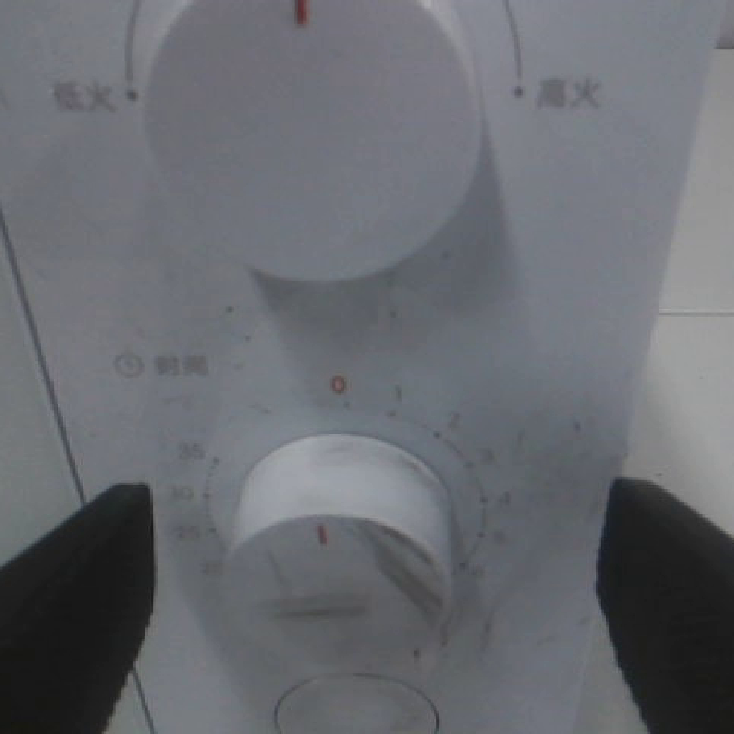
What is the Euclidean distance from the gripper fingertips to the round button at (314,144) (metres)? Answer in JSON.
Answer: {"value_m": 0.065}
